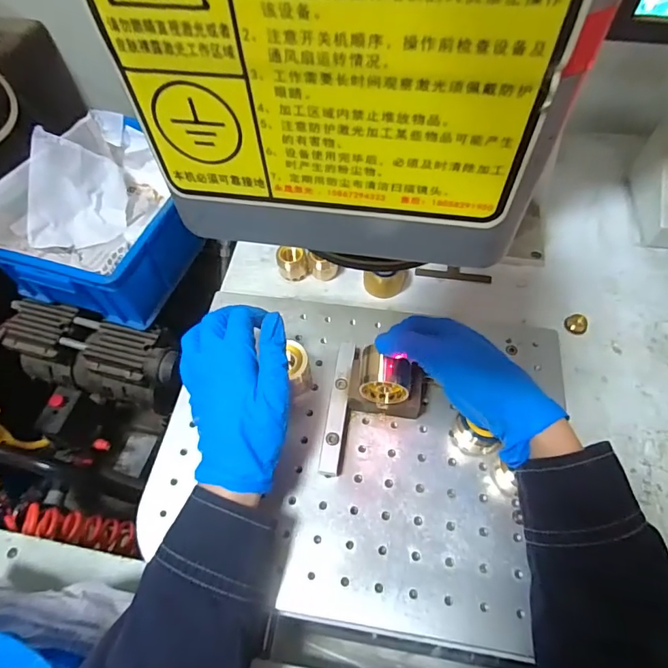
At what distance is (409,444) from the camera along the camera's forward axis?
37.9 centimetres

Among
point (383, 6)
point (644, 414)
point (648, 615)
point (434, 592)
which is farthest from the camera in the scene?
point (644, 414)

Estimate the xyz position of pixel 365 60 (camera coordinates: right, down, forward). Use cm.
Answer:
(0.6, -5.0, 8.2)

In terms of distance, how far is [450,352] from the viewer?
327 millimetres

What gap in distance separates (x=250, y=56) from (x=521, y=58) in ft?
0.159

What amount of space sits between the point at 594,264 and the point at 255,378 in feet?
1.275

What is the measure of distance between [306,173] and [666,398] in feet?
1.419

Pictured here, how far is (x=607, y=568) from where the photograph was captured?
28.8cm

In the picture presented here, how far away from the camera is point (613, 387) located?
409 millimetres

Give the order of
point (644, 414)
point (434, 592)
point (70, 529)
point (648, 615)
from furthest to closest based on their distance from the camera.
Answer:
point (70, 529)
point (644, 414)
point (434, 592)
point (648, 615)

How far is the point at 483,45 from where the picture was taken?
0.077 metres

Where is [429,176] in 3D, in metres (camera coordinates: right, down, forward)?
(0.021, -0.035, 0.102)

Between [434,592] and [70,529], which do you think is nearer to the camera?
[434,592]

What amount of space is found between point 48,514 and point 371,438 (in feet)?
1.998

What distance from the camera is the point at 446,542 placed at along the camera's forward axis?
33.9 cm

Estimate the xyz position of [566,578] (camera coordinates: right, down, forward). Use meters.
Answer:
(0.151, 0.158, 0.293)

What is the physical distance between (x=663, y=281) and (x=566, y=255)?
0.097 m

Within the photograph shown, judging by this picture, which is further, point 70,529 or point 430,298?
point 70,529

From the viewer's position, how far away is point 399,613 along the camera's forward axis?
31.7 centimetres

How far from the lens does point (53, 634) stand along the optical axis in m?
0.464

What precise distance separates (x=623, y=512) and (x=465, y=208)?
0.847 feet

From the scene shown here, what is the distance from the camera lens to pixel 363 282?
47.8cm

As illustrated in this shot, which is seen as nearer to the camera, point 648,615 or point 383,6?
point 383,6
